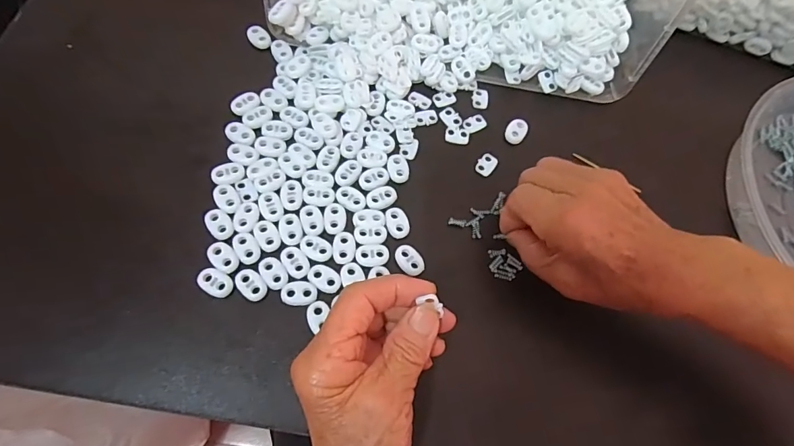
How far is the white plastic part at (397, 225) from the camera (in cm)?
30.6
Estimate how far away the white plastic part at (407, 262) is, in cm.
29.7
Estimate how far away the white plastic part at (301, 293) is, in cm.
27.8
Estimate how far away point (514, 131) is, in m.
0.346
